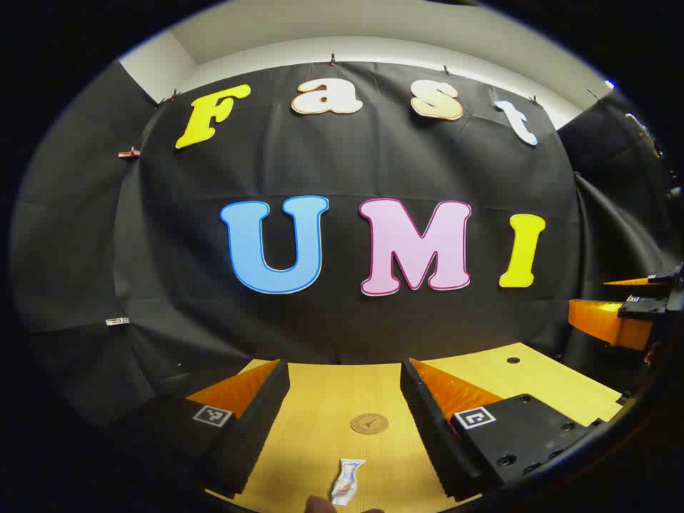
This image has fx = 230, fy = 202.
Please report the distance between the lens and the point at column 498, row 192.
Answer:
About 623 mm.
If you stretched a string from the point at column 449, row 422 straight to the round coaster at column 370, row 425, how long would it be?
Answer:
478 mm
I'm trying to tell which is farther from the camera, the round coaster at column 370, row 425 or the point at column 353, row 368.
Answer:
The point at column 353, row 368, by depth.
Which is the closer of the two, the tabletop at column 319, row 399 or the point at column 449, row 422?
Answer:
The point at column 449, row 422 is closer.
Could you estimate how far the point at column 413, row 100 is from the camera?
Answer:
Close to 608 mm.
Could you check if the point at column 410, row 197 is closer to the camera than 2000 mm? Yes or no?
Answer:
Yes.
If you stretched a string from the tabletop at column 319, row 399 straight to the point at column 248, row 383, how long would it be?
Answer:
Roughly 535 mm.
